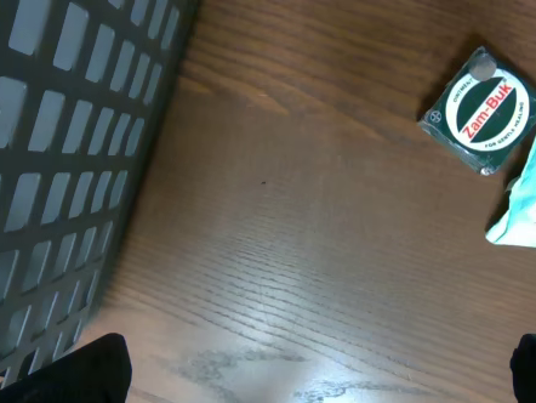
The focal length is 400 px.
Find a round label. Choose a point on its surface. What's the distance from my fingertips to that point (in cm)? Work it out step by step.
Where the fingertips would meet: pixel (313, 358), depth ~ 9.5 cm
Round label: pixel (488, 104), depth ~ 26.5 cm
Forward = object depth - fingertip depth = 26.5 - 9.5 = 17.0 cm
Right of the fingertips ~ 11.6 cm
Down from the fingertips ~ -11.1 cm
Straight-line distance = sqrt(forward**2 + right**2 + down**2) = sqrt(17.0**2 + 11.6**2 + (-11.1)**2) = 23.4 cm
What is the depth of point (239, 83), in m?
0.298
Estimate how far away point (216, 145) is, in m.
0.303
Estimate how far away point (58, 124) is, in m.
0.171
